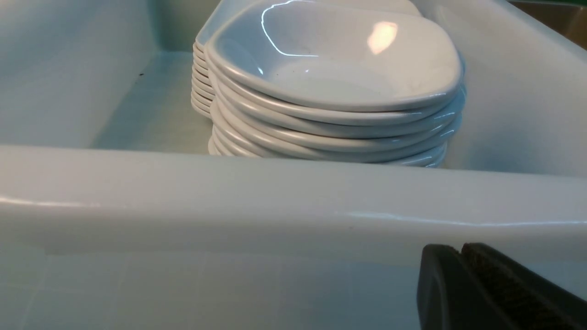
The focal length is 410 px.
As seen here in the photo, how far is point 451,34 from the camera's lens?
0.40 metres

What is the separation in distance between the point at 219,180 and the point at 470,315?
8.4 centimetres

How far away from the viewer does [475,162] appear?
0.34 m

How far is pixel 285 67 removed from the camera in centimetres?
24.9

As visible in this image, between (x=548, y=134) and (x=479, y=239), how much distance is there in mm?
177

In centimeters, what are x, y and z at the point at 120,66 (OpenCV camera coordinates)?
(-19.5, -11.6, 46.5)

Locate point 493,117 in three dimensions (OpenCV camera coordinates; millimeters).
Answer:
(154, -41, 324)

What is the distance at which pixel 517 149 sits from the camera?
293 mm

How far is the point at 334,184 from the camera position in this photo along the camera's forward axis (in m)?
0.14

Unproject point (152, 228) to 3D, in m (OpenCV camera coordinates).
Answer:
(-0.044, 0.018, 0.127)

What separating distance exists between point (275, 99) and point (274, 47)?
0.09 meters

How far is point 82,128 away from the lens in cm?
38.4

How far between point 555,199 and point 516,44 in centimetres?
20.6

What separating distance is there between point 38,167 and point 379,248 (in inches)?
4.40

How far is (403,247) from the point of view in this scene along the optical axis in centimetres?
13.1

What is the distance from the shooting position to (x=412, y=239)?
0.426 feet

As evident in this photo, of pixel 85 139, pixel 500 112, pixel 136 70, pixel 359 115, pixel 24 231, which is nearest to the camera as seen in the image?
pixel 24 231

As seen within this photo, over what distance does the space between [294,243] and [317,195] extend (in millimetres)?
17

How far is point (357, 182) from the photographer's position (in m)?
0.14

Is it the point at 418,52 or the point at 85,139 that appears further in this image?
the point at 85,139

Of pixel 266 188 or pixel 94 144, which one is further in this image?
pixel 94 144

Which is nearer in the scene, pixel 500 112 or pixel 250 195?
pixel 250 195

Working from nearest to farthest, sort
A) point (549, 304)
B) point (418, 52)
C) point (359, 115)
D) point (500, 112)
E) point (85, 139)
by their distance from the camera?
point (549, 304)
point (359, 115)
point (418, 52)
point (500, 112)
point (85, 139)
